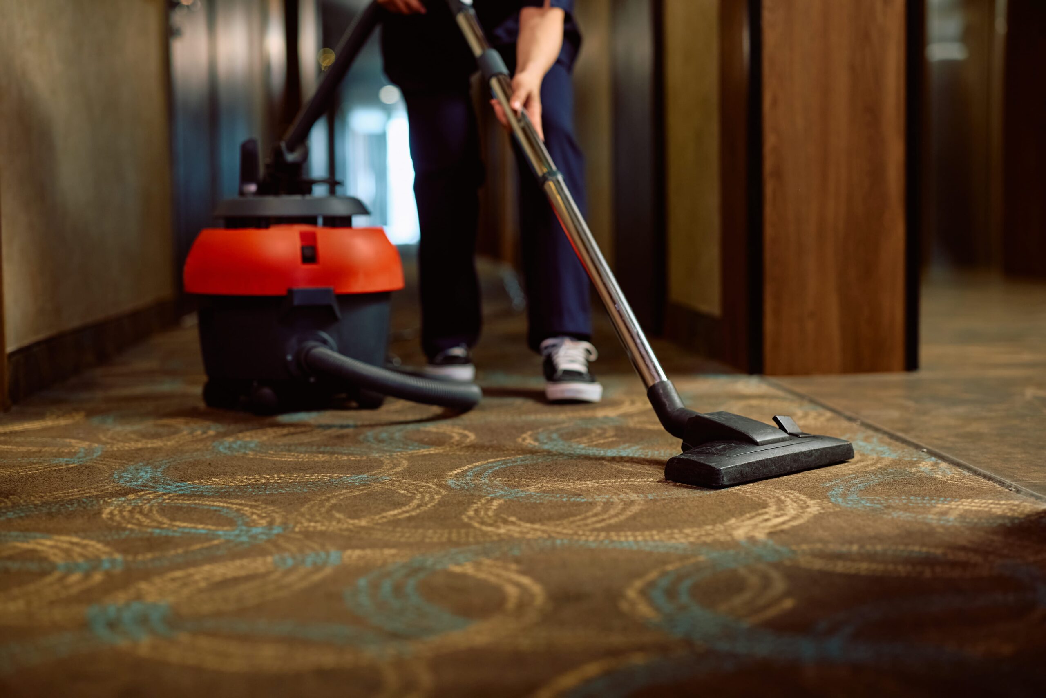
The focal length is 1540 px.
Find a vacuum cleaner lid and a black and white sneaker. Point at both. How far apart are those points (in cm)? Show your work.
Vacuum cleaner lid: at (292, 259), depth ≈ 248.8 cm
Black and white sneaker: at (569, 371), depth ≈ 271.1 cm
Gap in the image plane ≈ 49.1 cm
Depth gap = 271.1 − 248.8 = 22.3 cm
Distance = √(gap in the image plane² + depth gap²) = √(49.1² + 22.3²) = 53.9 cm
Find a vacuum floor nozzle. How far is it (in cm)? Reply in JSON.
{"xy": [754, 459], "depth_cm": 205.1}
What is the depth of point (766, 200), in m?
2.987
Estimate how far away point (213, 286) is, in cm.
251.8
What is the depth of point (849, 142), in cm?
299.9
